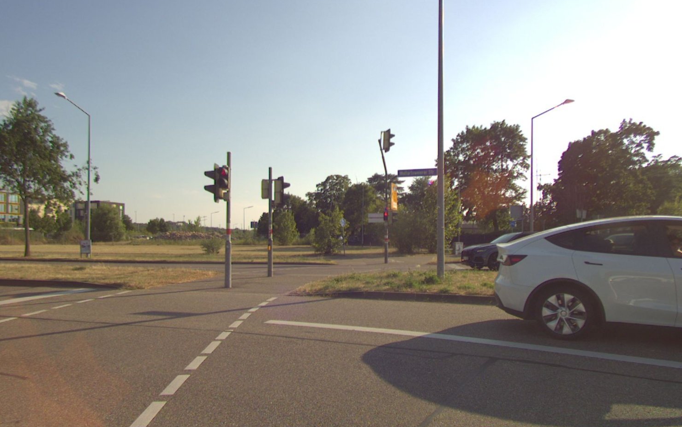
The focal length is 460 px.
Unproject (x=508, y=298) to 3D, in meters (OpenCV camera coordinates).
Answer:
(2.27, 1.13, 6.26)

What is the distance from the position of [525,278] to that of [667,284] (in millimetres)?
1565

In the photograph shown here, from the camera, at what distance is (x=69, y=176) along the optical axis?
1278 inches

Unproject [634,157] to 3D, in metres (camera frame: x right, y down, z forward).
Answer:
(34.55, -6.31, 55.17)

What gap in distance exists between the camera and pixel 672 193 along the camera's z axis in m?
77.6

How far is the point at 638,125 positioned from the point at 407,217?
38.6m

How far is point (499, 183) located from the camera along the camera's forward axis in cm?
7503

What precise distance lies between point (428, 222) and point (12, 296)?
1179 inches

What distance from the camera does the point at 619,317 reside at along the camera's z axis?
5.80m

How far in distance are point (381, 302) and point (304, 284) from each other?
3.76 meters

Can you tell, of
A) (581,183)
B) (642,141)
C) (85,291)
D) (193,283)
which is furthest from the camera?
(581,183)

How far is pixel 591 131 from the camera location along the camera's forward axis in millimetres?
63363

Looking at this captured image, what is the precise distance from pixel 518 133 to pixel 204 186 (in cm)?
6788

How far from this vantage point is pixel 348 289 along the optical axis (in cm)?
1043

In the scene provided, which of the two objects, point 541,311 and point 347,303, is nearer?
point 541,311

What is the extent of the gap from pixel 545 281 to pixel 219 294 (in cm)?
733

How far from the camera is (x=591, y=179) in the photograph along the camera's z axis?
59.4 m

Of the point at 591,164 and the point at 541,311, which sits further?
the point at 591,164

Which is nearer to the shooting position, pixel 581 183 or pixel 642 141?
pixel 642 141

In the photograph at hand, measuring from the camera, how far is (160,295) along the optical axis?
10.7 meters

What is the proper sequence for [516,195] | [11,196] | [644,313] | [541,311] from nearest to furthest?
[644,313]
[541,311]
[11,196]
[516,195]

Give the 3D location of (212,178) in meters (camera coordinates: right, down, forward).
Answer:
(-3.38, -0.89, 12.05)

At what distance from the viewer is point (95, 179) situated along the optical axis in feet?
108
